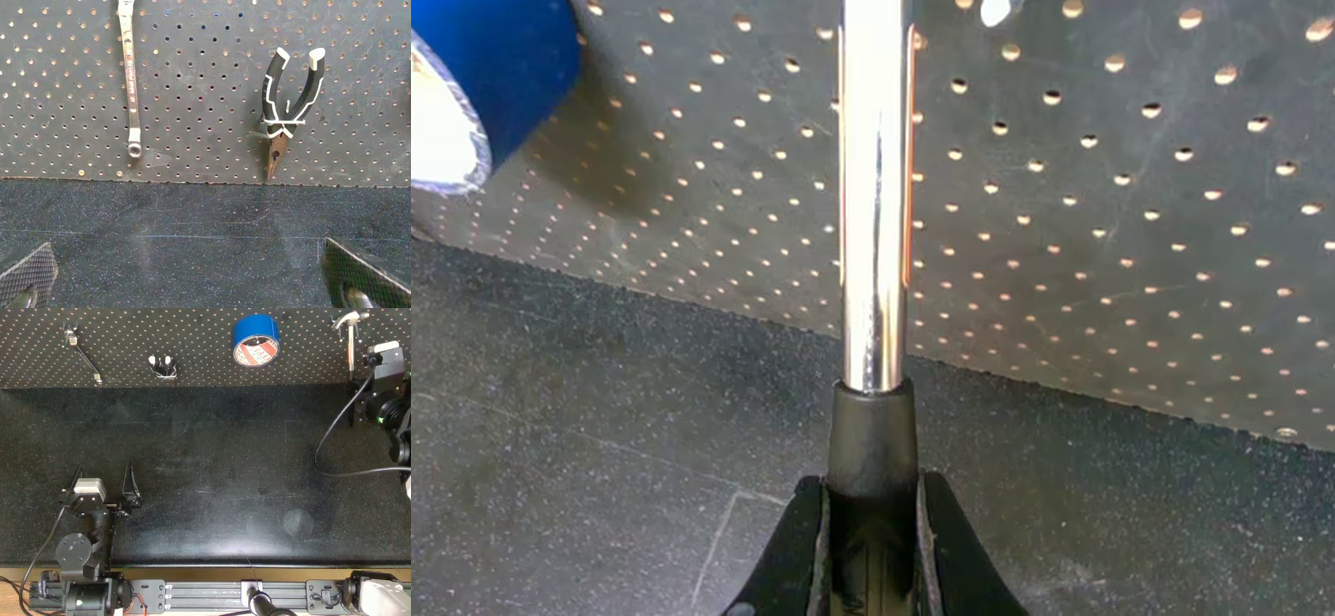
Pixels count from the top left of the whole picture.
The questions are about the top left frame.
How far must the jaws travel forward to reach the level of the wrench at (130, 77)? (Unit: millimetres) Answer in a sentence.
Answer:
Along where the gripper points, the separation between its tips and the wrench at (130, 77) is 239 mm.
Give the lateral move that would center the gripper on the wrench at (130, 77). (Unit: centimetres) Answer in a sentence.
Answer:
Measured sideways from the fingers, the position of the wrench at (130, 77) is 7.2 cm left.
